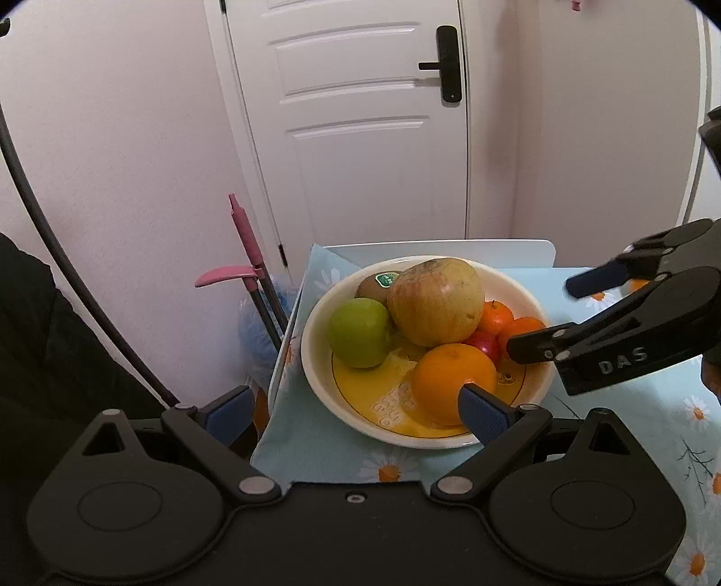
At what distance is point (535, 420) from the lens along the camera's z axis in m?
0.08

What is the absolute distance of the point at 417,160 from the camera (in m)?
1.09

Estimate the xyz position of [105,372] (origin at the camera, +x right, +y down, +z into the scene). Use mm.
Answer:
(-352, 84, 369)

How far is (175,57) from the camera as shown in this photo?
0.64 meters

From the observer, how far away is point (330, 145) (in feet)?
3.54

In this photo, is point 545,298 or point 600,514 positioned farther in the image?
point 545,298

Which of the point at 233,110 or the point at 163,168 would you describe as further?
the point at 233,110

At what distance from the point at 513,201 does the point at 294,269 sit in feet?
3.15

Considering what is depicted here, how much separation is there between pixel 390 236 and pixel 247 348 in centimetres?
69.6

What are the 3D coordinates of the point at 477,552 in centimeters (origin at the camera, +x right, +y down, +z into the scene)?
(2.0, 3.9, 4.2)

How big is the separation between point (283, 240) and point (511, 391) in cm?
125.6

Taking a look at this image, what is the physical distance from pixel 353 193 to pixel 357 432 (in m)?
1.10

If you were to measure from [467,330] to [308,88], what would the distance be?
1.07 meters

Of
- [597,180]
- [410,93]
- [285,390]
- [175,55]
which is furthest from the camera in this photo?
[410,93]

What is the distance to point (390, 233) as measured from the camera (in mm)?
1306

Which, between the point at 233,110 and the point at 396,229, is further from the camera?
the point at 396,229

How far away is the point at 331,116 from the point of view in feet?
3.31

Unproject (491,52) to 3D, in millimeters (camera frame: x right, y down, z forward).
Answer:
(437, -842, 788)

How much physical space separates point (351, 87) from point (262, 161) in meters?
0.42

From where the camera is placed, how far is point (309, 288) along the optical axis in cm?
30.1

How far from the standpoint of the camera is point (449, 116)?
969 millimetres

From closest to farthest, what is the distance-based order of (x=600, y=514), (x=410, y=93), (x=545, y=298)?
(x=600, y=514)
(x=545, y=298)
(x=410, y=93)

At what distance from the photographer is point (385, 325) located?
0.24m
